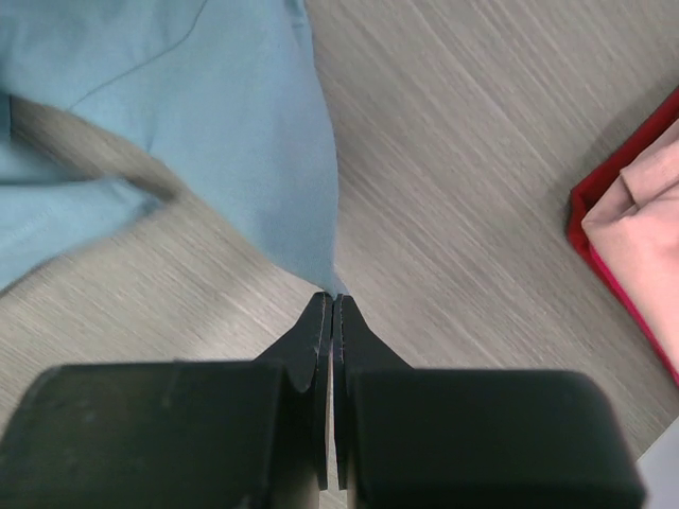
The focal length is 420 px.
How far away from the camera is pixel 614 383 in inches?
13.28

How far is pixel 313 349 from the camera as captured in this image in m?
0.09

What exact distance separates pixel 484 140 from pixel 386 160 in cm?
7.1

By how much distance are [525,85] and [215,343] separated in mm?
271

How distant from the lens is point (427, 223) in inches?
11.20

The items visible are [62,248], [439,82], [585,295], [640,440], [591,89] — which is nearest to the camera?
[62,248]

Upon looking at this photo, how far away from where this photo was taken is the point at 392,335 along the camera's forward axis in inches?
11.56

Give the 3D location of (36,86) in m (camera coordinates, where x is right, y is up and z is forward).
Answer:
(-0.167, 0.092, 0.225)

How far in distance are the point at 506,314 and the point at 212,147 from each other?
0.770 ft

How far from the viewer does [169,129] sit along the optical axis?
0.791 ft

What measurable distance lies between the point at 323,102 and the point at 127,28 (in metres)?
0.12

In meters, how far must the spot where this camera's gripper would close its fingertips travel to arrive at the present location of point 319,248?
0.12

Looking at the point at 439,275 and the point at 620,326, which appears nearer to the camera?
the point at 439,275

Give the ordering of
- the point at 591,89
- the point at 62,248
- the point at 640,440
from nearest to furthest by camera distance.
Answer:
1. the point at 62,248
2. the point at 591,89
3. the point at 640,440

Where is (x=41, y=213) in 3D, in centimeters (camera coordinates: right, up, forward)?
(-17.2, 2.3, 23.7)

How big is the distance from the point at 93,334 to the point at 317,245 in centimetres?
15.0

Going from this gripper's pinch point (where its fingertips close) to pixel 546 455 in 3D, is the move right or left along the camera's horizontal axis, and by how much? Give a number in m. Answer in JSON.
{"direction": "right", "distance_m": 0.018}

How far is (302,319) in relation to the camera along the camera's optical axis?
114 millimetres

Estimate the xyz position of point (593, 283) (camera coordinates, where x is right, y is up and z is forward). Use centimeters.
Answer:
(19.5, -2.3, 31.8)

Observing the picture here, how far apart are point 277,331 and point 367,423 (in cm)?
25.1

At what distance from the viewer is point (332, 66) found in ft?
0.84

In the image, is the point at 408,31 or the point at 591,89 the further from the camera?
the point at 591,89

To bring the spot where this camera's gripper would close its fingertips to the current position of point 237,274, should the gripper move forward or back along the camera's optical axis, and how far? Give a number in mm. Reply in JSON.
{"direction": "forward", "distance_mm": 117}

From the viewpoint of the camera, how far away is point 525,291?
30.7 cm

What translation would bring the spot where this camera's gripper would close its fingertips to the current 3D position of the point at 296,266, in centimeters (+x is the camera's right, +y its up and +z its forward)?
(-2.6, 1.0, 11.9)

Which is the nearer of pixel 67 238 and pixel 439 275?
pixel 67 238

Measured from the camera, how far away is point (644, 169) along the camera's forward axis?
25.7 cm
